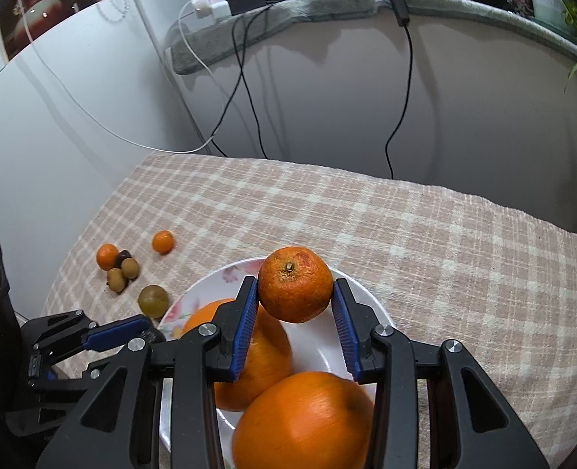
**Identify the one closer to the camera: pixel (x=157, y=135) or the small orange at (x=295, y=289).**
The small orange at (x=295, y=289)

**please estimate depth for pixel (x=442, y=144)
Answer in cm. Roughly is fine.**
Approximately 30 cm

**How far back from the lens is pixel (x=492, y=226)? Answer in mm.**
Approximately 168 mm

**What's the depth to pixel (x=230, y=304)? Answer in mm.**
Approximately 98 mm

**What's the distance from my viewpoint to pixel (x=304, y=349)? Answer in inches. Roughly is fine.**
Approximately 6 in

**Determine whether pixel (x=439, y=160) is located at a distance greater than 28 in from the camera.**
No

